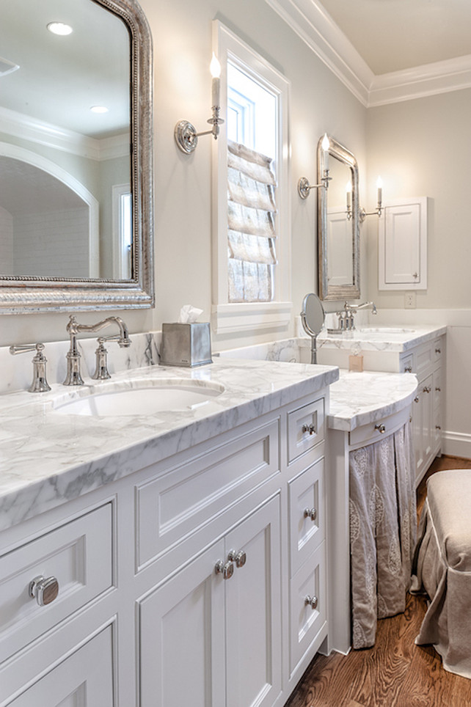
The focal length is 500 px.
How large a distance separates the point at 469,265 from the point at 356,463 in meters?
2.37

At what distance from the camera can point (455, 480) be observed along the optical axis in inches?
72.3

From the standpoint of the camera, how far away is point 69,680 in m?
0.65

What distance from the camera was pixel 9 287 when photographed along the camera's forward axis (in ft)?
3.85

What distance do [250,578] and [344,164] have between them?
2.79 m

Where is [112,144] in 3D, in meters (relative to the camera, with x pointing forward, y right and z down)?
(1.43, -0.36, -0.60)

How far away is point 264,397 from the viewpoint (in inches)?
42.4

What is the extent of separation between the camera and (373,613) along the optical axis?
1.59m

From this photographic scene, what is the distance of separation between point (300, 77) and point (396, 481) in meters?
2.11

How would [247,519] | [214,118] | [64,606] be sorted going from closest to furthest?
1. [64,606]
2. [247,519]
3. [214,118]

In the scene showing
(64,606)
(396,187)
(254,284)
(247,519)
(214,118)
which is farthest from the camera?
(396,187)

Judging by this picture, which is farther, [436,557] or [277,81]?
[277,81]

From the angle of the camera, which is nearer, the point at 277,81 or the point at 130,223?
the point at 130,223

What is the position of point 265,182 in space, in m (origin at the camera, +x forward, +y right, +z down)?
(2.32, 0.14, -0.80)

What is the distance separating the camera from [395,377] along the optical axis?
218 cm

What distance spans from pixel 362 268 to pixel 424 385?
1180 millimetres

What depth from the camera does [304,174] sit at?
270 centimetres

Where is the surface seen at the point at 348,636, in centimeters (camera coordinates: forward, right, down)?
(156, 35, 89)

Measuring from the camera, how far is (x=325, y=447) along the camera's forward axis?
1.51 m

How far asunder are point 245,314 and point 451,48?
237 centimetres

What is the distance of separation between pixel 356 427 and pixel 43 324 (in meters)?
0.96

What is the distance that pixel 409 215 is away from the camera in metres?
3.54

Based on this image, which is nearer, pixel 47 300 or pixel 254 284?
pixel 47 300
